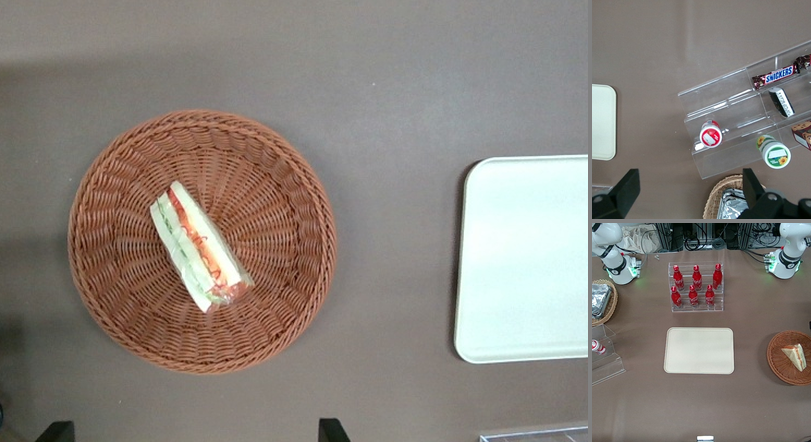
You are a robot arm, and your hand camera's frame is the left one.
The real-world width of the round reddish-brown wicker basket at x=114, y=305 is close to 11.5 inches.
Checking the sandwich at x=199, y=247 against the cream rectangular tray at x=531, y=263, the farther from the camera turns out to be the cream rectangular tray.
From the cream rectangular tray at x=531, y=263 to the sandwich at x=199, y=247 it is 16.8 inches.
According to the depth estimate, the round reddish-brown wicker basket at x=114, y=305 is 19.4 inches from the camera.
